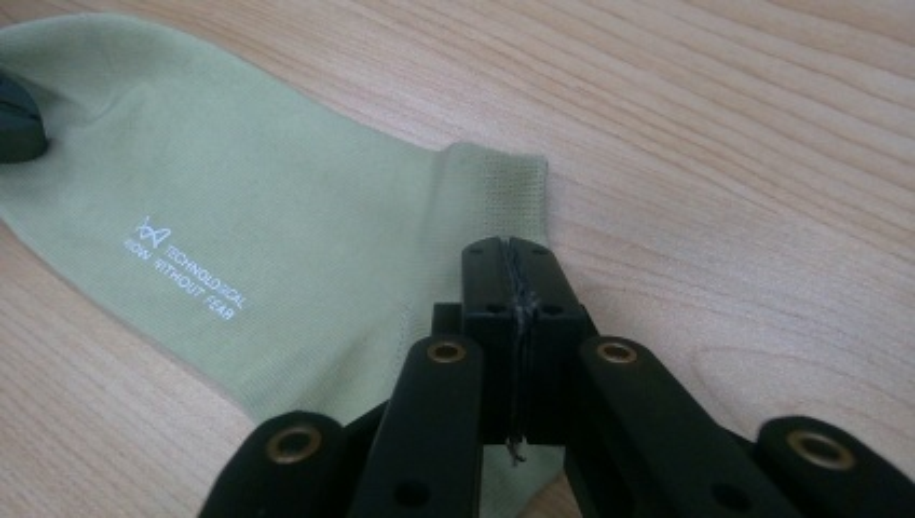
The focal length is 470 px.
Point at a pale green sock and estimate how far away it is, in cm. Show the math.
Pixel: (257, 227)
Edge pixels: (191, 364), (288, 89)
Apparent size = sqrt((288 - 191)^2 + (364 - 89)^2) = 292 px
True size: about 8.3 cm
Depth = focal length * true size / apparent size = 470 * 8.3 / 292 = 13.4 cm
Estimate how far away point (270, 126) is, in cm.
13.7
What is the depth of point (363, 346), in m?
0.100
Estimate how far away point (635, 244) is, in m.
0.118
